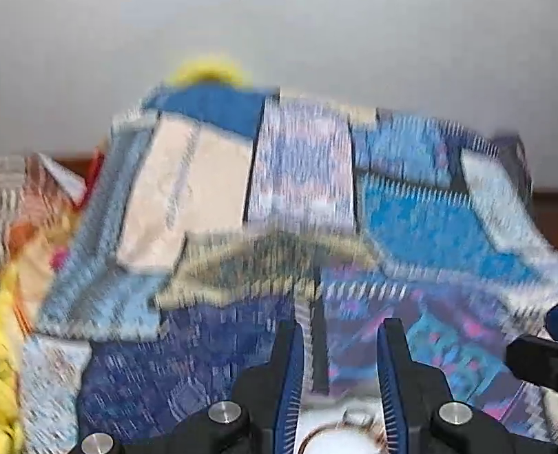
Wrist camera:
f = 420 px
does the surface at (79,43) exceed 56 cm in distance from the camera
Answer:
Yes.
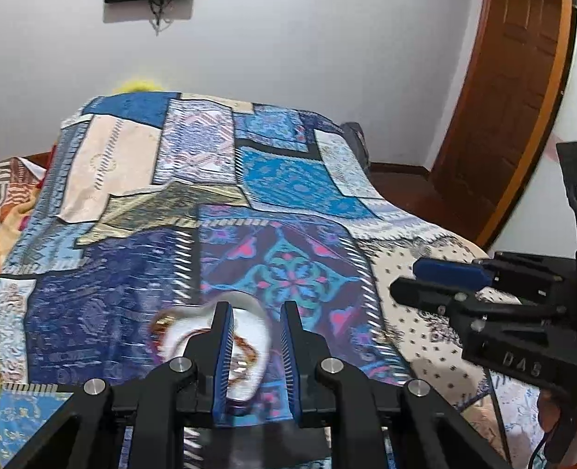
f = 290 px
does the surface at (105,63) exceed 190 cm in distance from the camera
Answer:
No.
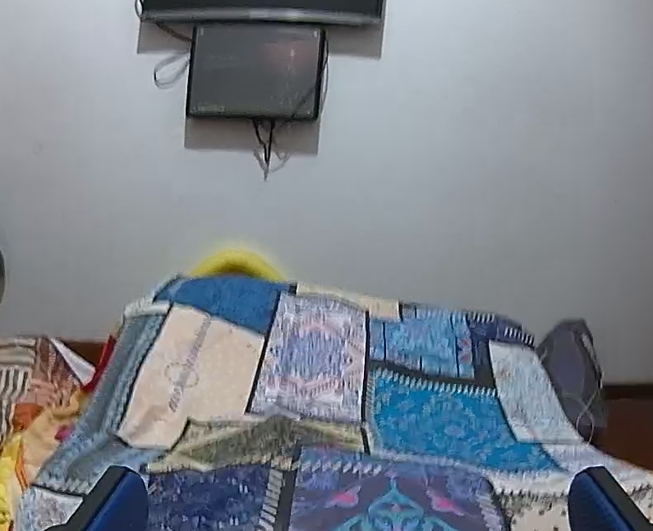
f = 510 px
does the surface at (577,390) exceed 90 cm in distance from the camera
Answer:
Yes.
